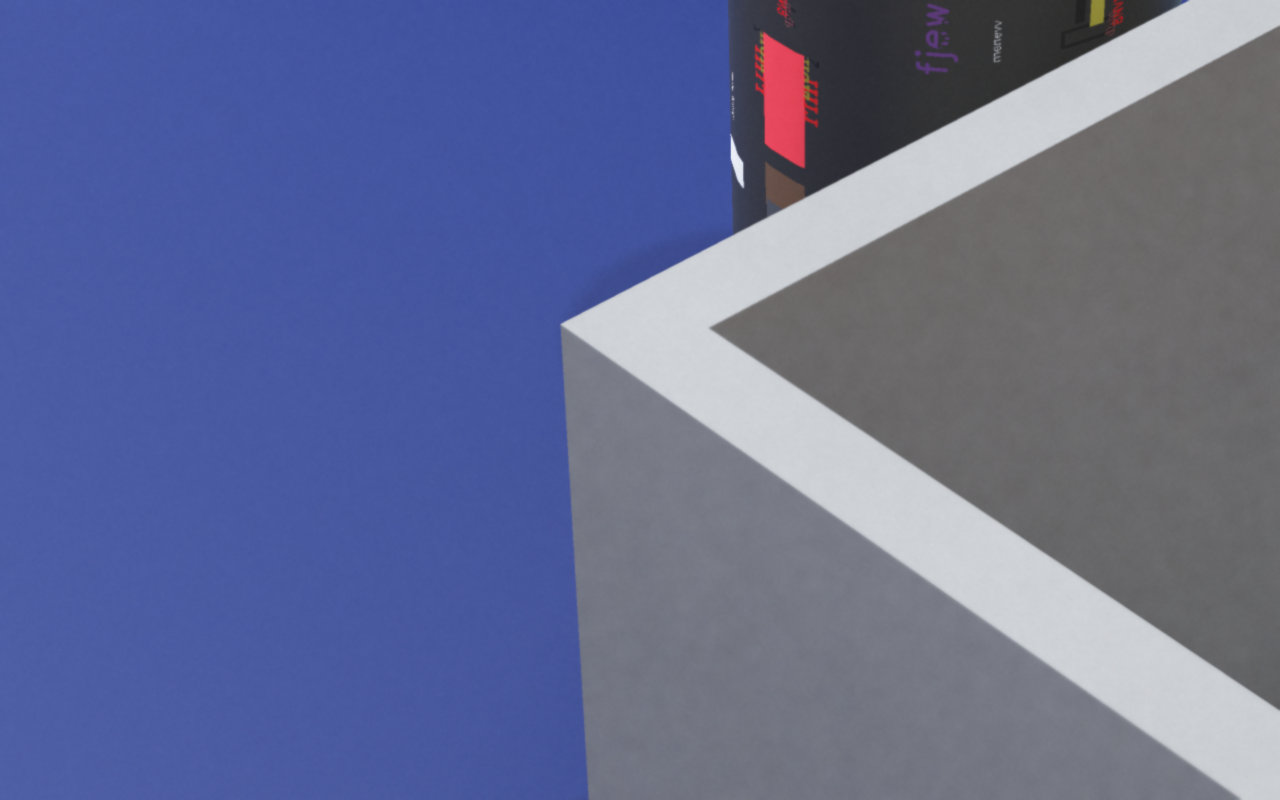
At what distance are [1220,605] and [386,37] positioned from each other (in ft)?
0.781

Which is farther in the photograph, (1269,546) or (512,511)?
(512,511)

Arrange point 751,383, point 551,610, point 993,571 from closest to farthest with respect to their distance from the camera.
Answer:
point 993,571 → point 751,383 → point 551,610

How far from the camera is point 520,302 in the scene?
56.7cm

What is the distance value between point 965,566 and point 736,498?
0.097ft

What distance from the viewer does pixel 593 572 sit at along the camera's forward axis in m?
0.376

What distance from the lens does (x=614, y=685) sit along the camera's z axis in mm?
383

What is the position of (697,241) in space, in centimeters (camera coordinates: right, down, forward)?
(1.0, -2.7, 57.9)

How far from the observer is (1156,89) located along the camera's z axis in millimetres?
391

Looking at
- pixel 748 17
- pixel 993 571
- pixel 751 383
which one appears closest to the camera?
pixel 993 571

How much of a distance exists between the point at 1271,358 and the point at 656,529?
0.108m

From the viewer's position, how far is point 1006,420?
0.401m

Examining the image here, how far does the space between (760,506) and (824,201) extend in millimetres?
46

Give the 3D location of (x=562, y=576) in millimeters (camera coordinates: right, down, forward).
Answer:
(-12, 26, 511)

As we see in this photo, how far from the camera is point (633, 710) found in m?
0.382

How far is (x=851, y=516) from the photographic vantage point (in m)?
0.332

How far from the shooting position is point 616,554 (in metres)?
0.370

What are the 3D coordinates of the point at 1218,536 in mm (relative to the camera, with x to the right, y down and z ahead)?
(75, 18, 445)

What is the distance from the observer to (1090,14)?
1.425 feet

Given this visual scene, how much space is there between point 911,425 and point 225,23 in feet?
0.928

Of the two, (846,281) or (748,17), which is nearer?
(846,281)

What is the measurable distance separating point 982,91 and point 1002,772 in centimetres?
13.2
